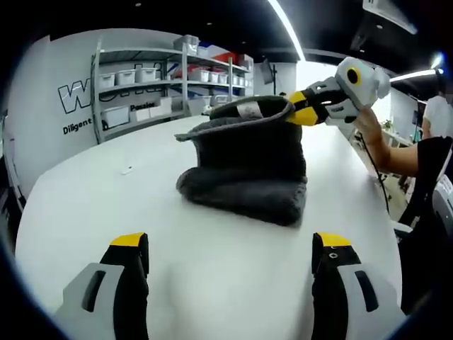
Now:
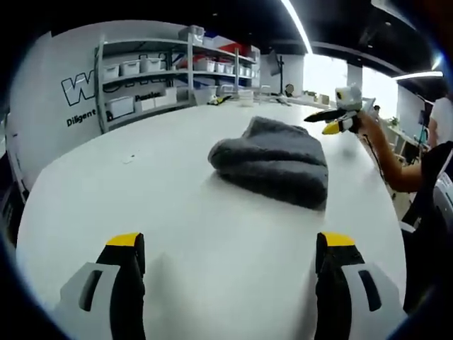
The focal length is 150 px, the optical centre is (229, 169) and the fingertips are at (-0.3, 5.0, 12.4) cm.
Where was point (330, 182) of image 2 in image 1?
[309, 194]
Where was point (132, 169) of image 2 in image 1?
[128, 179]
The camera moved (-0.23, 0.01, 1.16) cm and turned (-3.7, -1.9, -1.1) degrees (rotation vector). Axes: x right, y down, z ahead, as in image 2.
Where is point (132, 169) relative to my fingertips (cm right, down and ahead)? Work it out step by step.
In image 1: (128, 179)
Lens distortion: too large to triangulate
Estimated depth ≈ 27.8 cm
Right of the camera ≈ -21.2 cm
Down from the camera ≈ 0.0 cm
Offset = (right, down, depth) − fingertips = (-21.2, 0.0, 27.8) − (-0.3, 5.0, 12.4) = (-20.9, -5.0, 15.4) cm
If I closed now, would that point be between the fingertips? no
